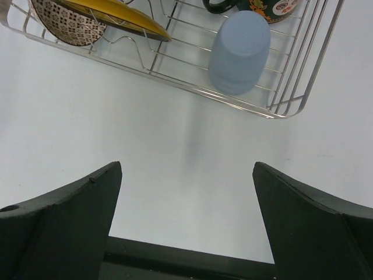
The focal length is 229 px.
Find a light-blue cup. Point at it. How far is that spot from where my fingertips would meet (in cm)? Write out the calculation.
Where the fingertips would meet: at (187, 167), depth ≈ 14.9 cm
Light-blue cup: at (239, 52), depth ≈ 23.5 cm
Ahead = object depth − fingertip depth = 23.5 − 14.9 = 8.6 cm
Right of the fingertips ≈ 5.3 cm
Down from the fingertips ≈ -10.8 cm
Total distance = √(ahead² + right² + down²) = √(8.6² + 5.3² + (-10.8)²) = 14.8 cm
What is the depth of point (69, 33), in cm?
34.3
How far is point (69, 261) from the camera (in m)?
0.087
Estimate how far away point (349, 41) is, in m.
0.352
